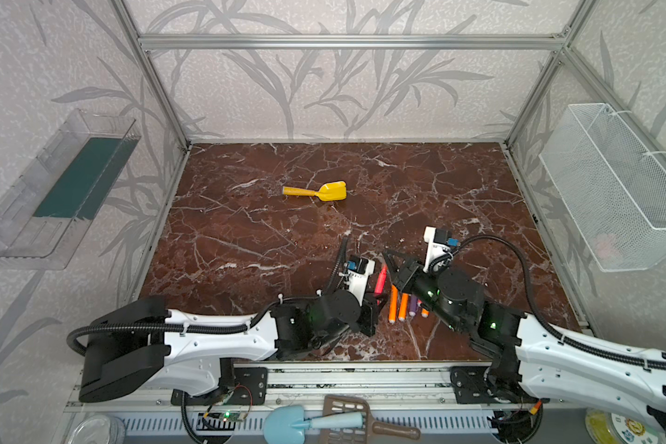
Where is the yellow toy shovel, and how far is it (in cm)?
(332, 190), 109.9 cm
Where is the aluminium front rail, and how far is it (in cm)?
(476, 385), 74.2 cm
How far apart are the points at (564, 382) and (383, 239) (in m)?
0.508
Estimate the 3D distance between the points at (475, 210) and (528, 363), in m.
0.490
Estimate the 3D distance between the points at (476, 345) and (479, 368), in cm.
25.9
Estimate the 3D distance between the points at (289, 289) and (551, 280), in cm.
69.4
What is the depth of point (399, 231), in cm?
101.0
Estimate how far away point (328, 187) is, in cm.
109.6
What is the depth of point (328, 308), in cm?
56.0
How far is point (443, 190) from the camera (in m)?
1.108
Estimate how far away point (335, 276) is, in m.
0.569
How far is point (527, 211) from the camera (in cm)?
106.0
